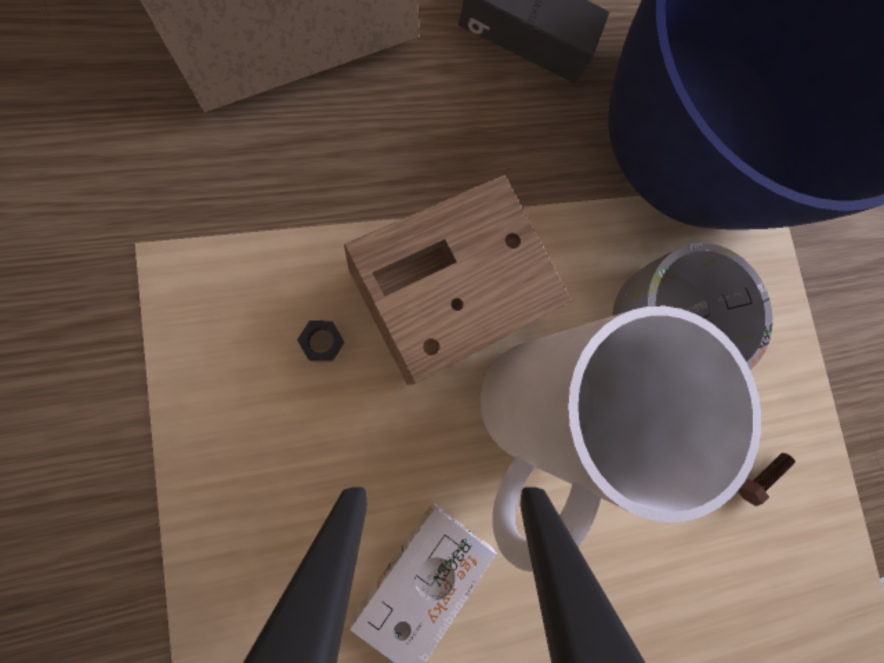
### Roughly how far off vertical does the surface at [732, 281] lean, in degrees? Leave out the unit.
2

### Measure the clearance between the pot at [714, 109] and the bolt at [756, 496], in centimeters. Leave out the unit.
12.8

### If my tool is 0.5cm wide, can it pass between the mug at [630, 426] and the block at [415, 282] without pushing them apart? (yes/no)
Yes

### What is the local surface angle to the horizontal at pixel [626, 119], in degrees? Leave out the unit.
73

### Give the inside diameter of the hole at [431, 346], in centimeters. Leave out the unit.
0.7

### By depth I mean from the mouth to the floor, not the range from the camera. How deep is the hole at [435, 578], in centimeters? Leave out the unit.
0.5

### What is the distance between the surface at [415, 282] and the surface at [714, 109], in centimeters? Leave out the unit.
23.6

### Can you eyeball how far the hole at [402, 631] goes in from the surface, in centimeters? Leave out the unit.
0.7

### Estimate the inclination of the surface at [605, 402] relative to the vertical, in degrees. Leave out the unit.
0

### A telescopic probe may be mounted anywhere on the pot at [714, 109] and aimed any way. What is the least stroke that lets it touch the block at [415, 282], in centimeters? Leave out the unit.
7.6

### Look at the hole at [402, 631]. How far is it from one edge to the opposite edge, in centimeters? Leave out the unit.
0.8

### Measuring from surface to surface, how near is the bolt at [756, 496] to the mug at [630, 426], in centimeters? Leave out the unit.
9.3

